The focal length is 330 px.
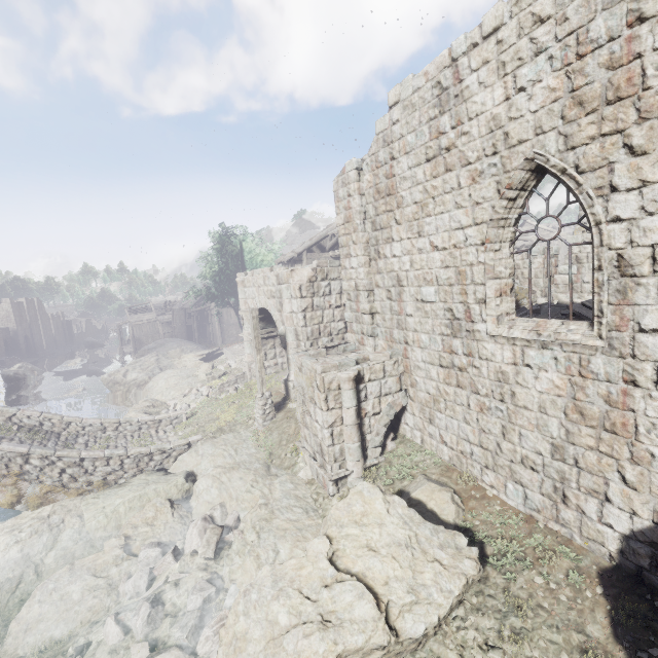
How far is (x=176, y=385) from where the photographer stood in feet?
74.4

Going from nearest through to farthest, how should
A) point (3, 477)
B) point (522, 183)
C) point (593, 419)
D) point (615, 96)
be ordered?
1. point (615, 96)
2. point (593, 419)
3. point (522, 183)
4. point (3, 477)

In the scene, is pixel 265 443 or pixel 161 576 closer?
pixel 161 576

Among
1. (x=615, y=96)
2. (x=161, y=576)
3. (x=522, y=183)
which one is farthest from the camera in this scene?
(x=161, y=576)

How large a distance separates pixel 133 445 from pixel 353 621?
507 inches

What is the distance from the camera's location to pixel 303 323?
14.2m

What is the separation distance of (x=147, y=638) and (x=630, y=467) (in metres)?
9.64

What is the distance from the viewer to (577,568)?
567 centimetres

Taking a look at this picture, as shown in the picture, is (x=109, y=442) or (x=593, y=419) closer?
(x=593, y=419)

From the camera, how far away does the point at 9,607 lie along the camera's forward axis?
28.1 ft

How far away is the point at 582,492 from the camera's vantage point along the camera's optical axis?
5.84 metres

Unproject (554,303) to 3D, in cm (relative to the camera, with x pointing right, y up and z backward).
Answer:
(943, 105, -1375)

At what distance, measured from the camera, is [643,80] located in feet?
14.5

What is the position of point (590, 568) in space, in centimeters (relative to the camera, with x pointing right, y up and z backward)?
(446, -408, -561)

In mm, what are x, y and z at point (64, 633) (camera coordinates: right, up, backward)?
(-6007, -6917, -7465)

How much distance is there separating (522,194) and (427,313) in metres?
3.34

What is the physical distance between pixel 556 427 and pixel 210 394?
17991mm

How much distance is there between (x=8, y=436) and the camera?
12344 mm

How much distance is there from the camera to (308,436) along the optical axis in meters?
9.96

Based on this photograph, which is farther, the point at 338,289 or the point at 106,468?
the point at 338,289

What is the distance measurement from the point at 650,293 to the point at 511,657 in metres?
5.73

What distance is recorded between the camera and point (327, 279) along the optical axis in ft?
48.3

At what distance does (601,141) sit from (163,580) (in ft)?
40.2
